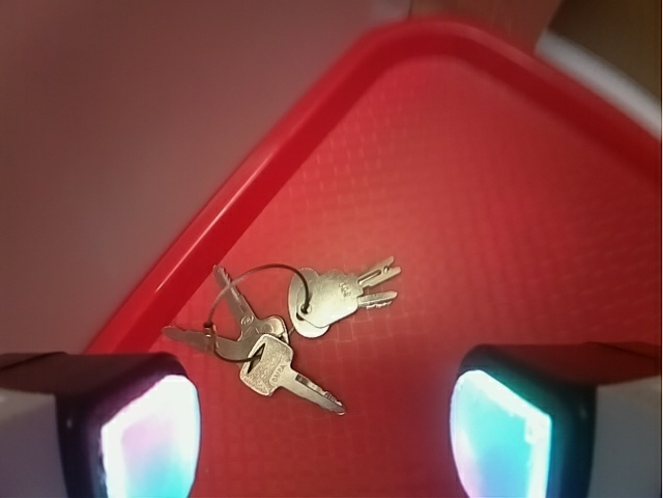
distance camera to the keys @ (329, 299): 0.169 metres
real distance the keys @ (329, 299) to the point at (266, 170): 0.074 metres
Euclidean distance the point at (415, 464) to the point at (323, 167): 0.153 metres
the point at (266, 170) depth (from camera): 0.179 metres
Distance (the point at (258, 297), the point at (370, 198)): 0.078 metres
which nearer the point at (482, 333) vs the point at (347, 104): The point at (482, 333)
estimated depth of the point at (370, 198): 0.181 metres
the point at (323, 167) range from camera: 0.187 metres
